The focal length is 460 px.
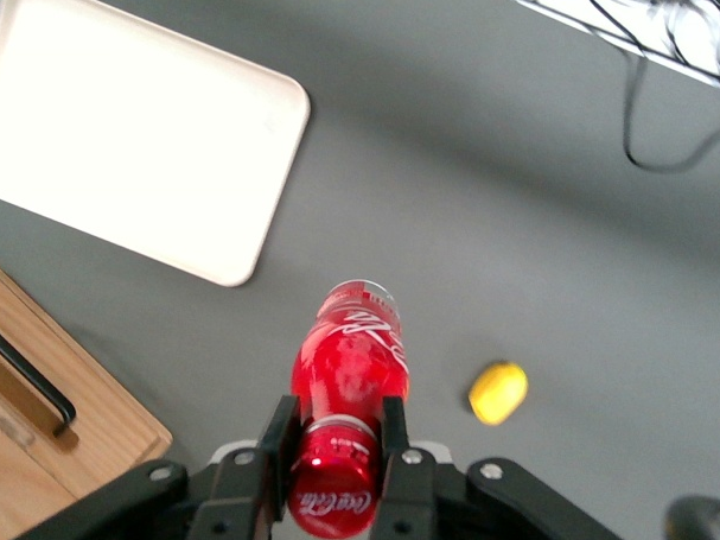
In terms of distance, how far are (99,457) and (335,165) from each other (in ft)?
1.416

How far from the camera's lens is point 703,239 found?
57.0 centimetres

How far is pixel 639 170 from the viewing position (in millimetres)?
557

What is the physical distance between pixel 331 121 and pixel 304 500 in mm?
494

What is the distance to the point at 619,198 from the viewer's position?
56.3 centimetres

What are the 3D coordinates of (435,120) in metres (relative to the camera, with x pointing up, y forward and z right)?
(0.182, 0.552, 0.092)

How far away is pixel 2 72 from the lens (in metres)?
0.553

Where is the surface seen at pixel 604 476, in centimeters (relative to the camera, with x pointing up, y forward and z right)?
(-28.6, 62.8, 33.8)

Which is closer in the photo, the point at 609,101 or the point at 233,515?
the point at 233,515

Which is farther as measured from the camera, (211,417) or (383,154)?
(211,417)

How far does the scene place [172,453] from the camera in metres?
0.636

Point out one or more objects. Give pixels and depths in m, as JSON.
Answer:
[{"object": "bottle", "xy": [348, 373], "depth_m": 0.167}, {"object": "tray", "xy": [133, 127], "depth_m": 0.560}]

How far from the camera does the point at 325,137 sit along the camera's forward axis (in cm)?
55.8

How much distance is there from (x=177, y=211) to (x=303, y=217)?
0.522ft

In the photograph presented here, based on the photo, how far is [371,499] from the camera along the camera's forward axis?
4.90 inches

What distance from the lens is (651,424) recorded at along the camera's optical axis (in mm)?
614

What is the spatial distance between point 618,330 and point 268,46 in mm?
567
